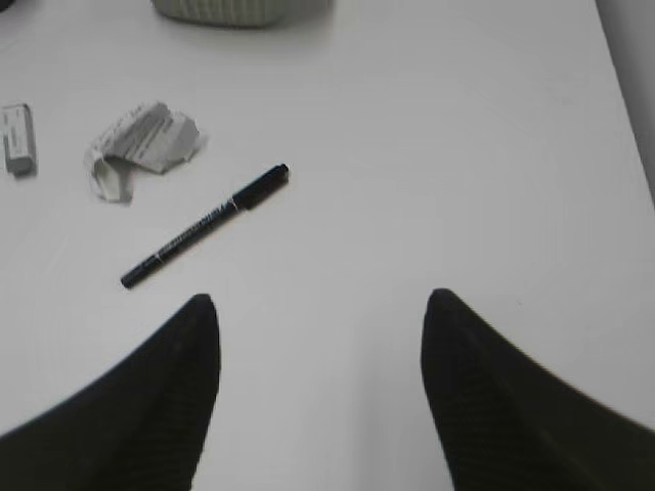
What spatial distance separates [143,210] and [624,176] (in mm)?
369

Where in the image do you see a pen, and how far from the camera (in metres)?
(206, 226), 0.348 metres

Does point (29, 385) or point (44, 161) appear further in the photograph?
point (44, 161)

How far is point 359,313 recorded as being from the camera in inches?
13.29

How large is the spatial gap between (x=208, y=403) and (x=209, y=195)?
27.2 cm

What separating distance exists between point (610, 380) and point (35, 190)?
1.352 ft

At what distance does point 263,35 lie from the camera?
0.43 meters

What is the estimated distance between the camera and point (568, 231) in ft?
1.24

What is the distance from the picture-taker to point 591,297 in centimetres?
35.5

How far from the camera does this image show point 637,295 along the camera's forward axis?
359 mm

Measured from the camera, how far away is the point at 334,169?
0.38 m

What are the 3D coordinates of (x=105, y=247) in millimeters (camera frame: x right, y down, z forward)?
(-152, 14, 344)

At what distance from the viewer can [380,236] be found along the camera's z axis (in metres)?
0.36

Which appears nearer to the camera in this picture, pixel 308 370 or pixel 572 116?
pixel 308 370

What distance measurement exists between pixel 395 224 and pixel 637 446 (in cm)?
30.6

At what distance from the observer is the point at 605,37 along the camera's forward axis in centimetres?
46.8

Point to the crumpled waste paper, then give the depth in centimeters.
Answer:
(138, 141), 35.1 centimeters

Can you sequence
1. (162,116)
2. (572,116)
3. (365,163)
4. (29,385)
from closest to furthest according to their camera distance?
(29,385) < (162,116) < (365,163) < (572,116)

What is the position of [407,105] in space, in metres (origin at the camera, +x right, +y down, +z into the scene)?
(0.065, -0.100, 0.415)
